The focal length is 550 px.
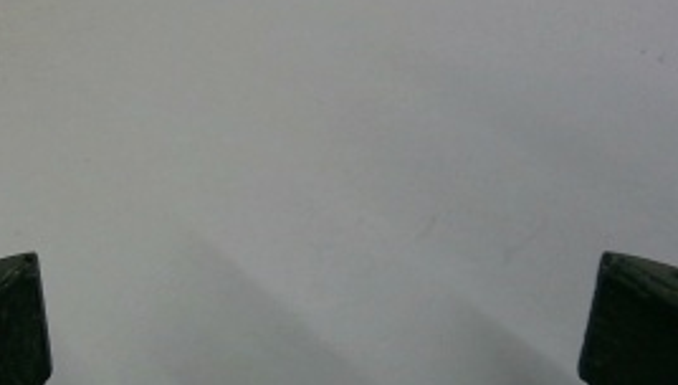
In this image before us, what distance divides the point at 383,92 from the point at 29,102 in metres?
0.107

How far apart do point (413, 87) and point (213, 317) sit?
0.278 ft

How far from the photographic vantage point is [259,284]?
128 mm

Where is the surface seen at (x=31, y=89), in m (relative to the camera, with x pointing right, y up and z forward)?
(-0.096, 0.032, 0.163)

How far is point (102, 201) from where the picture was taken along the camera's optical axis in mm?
141

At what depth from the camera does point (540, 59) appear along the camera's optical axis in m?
0.166

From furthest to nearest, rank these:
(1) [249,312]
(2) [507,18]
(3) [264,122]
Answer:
(2) [507,18]
(3) [264,122]
(1) [249,312]

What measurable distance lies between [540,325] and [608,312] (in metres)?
0.039

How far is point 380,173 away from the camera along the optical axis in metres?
0.145

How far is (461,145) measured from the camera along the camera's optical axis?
0.492 ft

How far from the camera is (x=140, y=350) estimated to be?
119mm

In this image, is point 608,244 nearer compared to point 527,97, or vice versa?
point 608,244

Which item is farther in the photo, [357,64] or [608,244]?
[357,64]

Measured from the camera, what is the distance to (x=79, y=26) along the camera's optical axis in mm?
177

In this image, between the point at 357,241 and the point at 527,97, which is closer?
the point at 357,241

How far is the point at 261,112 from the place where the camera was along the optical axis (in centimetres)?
15.6

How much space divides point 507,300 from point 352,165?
50 mm

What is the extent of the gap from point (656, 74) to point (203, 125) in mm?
123

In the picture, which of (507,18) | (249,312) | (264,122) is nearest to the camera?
(249,312)

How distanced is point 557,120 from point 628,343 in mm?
82

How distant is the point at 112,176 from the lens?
5.71 inches

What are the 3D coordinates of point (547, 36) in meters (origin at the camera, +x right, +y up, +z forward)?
(0.059, 0.044, 0.170)

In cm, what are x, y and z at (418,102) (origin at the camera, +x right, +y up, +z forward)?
(2.1, 2.4, 15.8)
